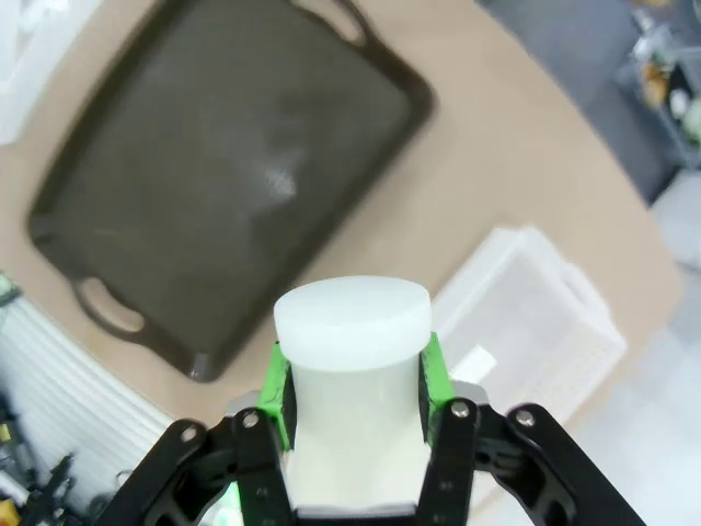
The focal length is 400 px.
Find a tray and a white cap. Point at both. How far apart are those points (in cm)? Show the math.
Tray: pixel (239, 126), depth ≈ 35.5 cm
White cap: pixel (348, 323), depth ≈ 10.9 cm
Offset across the image ≈ 18.8 cm
Depth offset = 35.5 - 10.9 = 24.6 cm
Straight-line distance = √(offset across the image² + depth offset²) = √(18.8² + 24.6²) = 31.0 cm
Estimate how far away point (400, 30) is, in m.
0.345
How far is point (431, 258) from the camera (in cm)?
41.2
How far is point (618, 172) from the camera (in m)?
0.404
